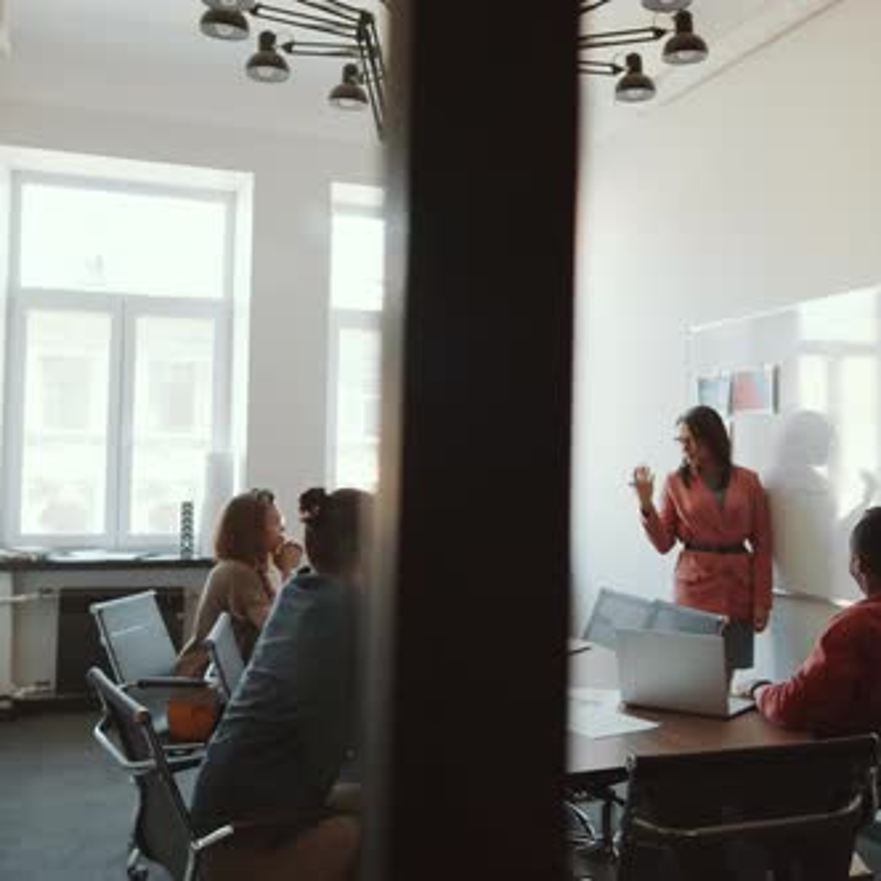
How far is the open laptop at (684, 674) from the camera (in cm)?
240.2
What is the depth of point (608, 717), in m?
2.35
